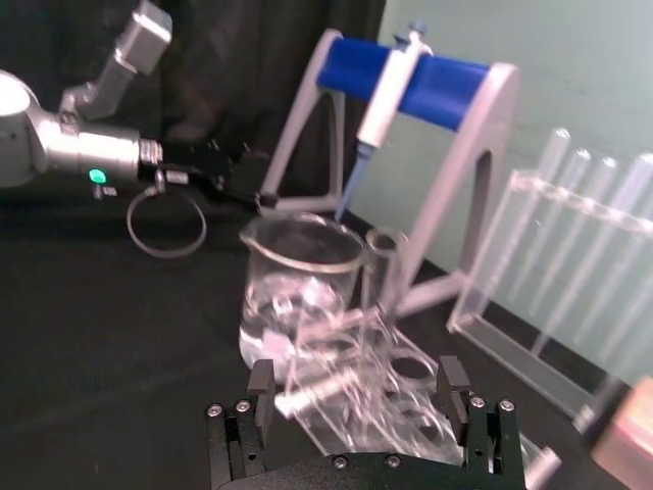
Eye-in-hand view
Please report the distance between the lens and pixel (405, 467). Roughly is fine.
approx. 0.10 meters
Please report the distance between the lens and pixel (514, 153). Roughly is fine.
approx. 0.76 meters
Please report the distance between the lens and pixel (489, 130). Roughly is fine.
approx. 0.39 meters
Please report the distance between the lens and pixel (222, 212). Roughly is fine.
approx. 0.59 meters
Please report the distance between the lens and pixel (358, 297). Roughly is fine.
approx. 0.49 meters
Please report the distance between the lens and pixel (615, 275). Roughly is fine.
approx. 0.34 meters
